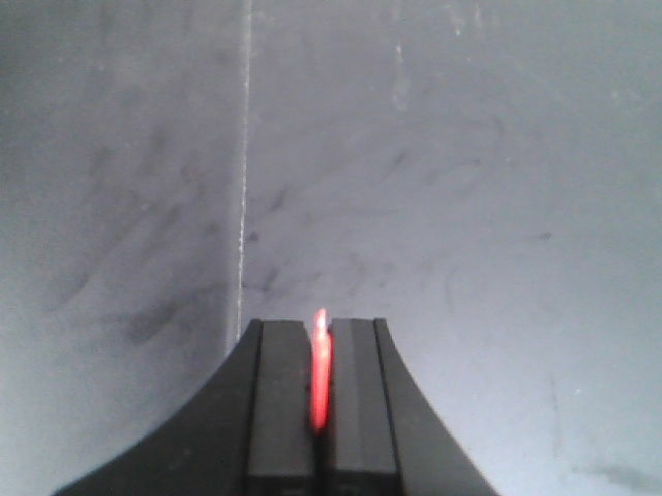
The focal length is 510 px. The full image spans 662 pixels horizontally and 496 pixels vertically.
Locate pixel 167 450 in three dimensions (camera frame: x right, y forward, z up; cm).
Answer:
(-2.1, 7.0, -3.1)

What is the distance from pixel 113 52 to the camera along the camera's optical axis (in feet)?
0.74

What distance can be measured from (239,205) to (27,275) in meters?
0.08

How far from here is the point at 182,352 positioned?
0.20 meters

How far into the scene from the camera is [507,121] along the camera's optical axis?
23.8 cm

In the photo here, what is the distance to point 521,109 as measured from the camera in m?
0.24

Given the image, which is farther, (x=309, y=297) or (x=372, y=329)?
(x=309, y=297)

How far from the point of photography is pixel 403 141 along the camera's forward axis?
0.23 metres

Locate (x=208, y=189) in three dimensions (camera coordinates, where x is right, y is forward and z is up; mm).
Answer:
(-46, 213, 15)

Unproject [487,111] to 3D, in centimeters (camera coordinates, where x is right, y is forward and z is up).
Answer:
(7.8, 23.8, 5.3)

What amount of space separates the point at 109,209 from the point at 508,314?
16.9 cm

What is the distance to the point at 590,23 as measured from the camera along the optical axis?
25.7 cm

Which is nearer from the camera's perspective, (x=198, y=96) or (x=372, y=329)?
(x=372, y=329)

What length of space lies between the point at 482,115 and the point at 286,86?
9.2cm

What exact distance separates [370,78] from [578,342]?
0.14m

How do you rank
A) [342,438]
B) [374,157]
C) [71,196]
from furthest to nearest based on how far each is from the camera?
[374,157]
[71,196]
[342,438]

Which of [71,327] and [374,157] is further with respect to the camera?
[374,157]

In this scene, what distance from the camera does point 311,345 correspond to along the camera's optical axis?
102 millimetres

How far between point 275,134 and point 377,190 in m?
0.05

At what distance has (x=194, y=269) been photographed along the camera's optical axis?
0.669ft

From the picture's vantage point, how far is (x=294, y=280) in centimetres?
20.7

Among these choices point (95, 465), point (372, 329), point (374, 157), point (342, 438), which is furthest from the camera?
point (374, 157)

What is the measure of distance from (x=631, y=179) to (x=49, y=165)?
0.833ft
